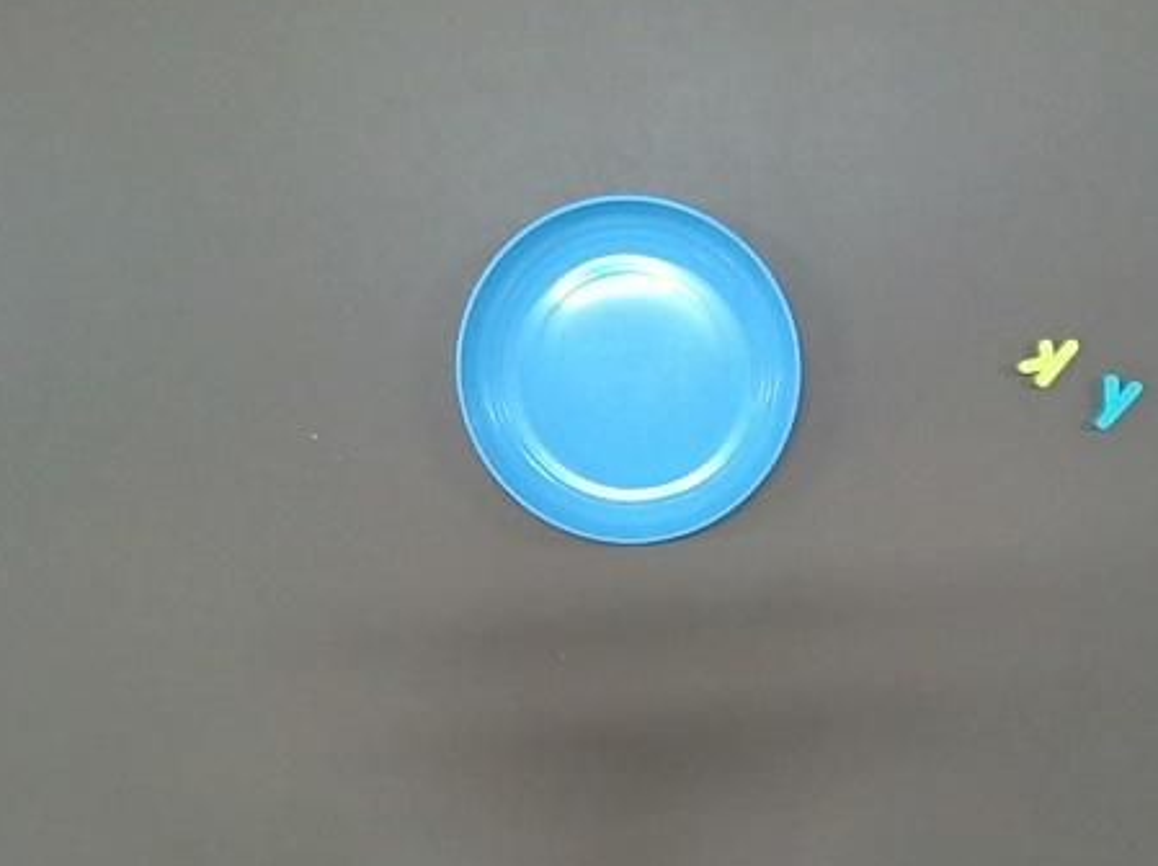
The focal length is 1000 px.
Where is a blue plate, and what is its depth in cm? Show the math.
Position in the image: (628, 333)
Endpoints: (506, 246), (750, 490)
Apparent span = √((750 − 506)² + (490 − 246)²) = 345 px
Actual span ≈ 19.7 cm
Distance from the camera = focal length × actual span ÷ apparent span = 1000 × 19.7 ÷ 345 = 57.1 cm
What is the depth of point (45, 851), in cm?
66.1
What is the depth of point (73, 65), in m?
0.558
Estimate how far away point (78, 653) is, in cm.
63.2
